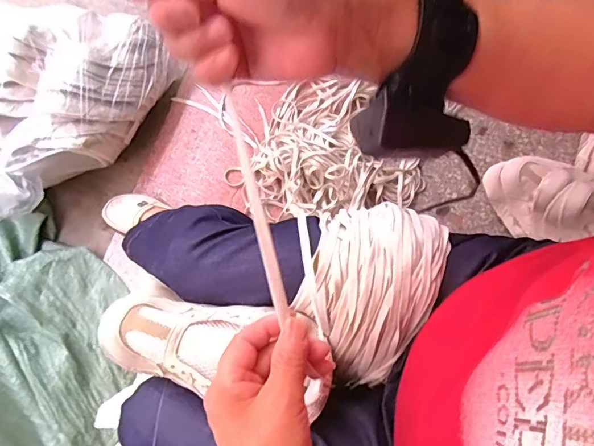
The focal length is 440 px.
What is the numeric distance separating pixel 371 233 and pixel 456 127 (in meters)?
0.169

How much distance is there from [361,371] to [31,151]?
66.0 centimetres

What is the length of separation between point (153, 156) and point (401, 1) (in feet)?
2.513

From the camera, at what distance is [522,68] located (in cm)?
25.3

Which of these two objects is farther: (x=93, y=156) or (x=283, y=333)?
(x=93, y=156)

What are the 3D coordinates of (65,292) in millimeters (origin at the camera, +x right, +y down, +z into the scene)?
(-428, 128, 807)

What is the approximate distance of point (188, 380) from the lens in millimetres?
386

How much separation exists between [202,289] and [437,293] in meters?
0.223

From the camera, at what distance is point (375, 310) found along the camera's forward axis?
1.275 ft

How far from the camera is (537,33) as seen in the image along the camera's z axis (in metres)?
0.240

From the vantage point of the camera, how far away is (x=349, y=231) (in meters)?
0.421

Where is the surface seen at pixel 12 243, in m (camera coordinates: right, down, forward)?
(-0.539, 0.038, 0.827)

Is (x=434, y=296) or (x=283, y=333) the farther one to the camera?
(x=434, y=296)

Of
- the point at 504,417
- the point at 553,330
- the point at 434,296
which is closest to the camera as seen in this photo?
the point at 553,330

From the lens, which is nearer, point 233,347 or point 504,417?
point 504,417

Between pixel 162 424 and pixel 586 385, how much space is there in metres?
0.347

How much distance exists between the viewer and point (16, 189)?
0.757m

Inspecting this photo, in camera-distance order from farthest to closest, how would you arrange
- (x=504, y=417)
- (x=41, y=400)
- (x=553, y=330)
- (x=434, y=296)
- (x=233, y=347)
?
(x=41, y=400), (x=434, y=296), (x=233, y=347), (x=504, y=417), (x=553, y=330)

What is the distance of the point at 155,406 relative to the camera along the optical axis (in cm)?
40.0

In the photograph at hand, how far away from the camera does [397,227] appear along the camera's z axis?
0.409 meters

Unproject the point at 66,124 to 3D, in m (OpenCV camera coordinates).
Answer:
(-0.397, -0.170, 0.755)

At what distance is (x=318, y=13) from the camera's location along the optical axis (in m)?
0.212

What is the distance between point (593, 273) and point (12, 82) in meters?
0.915
